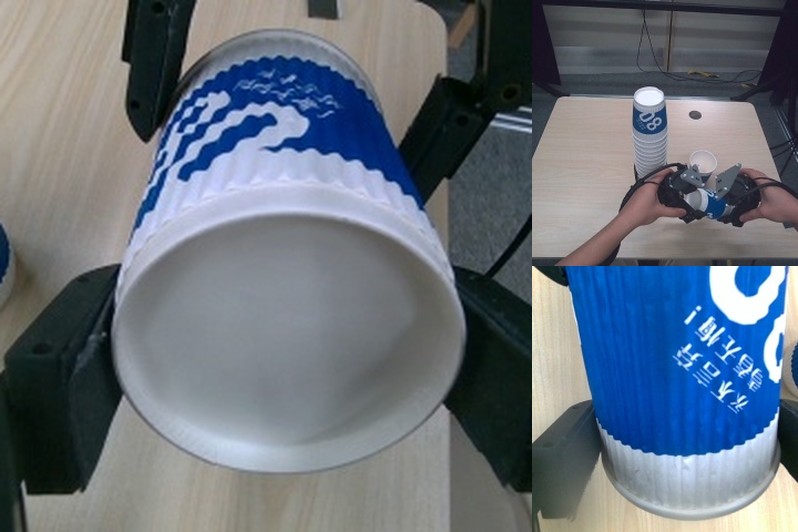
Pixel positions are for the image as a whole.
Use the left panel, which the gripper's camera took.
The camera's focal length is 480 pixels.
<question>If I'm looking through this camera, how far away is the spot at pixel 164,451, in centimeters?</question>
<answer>About 19.6 cm.</answer>
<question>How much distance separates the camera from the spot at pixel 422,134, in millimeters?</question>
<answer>About 120 mm.</answer>
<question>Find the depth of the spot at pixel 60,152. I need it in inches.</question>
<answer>About 9.9 in.</answer>
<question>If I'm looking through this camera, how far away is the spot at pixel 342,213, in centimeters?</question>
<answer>About 6.5 cm.</answer>
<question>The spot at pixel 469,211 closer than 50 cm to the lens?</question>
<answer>No.</answer>
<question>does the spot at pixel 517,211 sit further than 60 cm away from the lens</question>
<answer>Yes.</answer>
